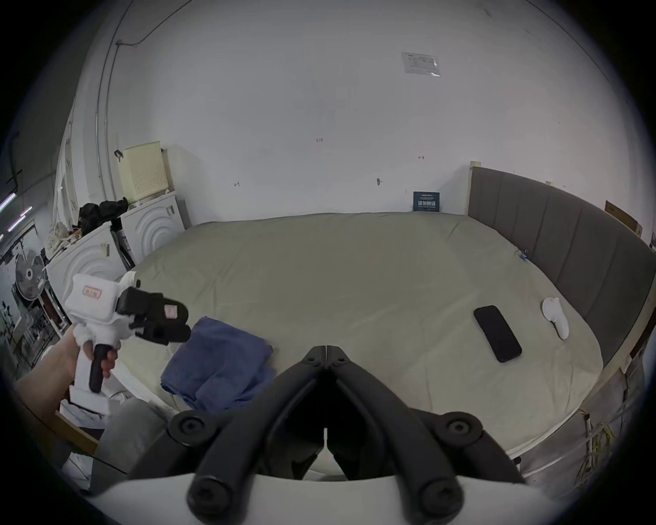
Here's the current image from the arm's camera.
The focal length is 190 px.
**Question:** I want to know how far pixel (216,152) is from the camera.
**Answer:** 114.5 cm

**Question:** I want to know how far pixel (354,153) is from the camera.
**Answer:** 105.1 cm

**Question:** I want to know how far pixel (371,271) is from the camera.
**Answer:** 57.2 cm

**Question:** I want to know how far pixel (389,168) is from the camera.
**Answer:** 106.1 cm

**Question:** I want to know how far pixel (256,361) is from the camera.
**Answer:** 30.9 cm

**Question:** I want to know how far pixel (459,113) is from the camera.
**Answer:** 77.9 cm

**Question:** Could you check if pixel (477,236) is closer to the camera than 170 cm? True or false?
**Answer:** true

